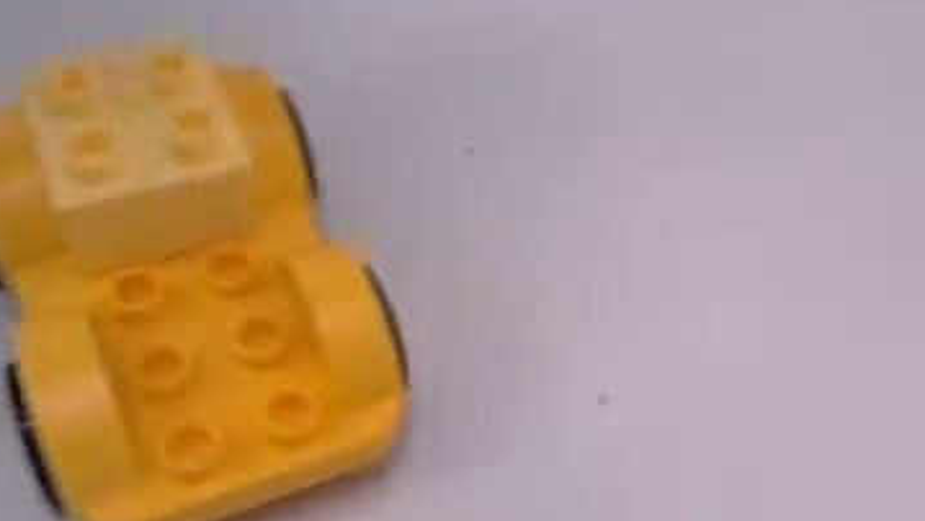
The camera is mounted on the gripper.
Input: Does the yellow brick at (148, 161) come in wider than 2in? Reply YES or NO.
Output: NO
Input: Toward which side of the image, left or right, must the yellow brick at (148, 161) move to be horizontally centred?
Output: right
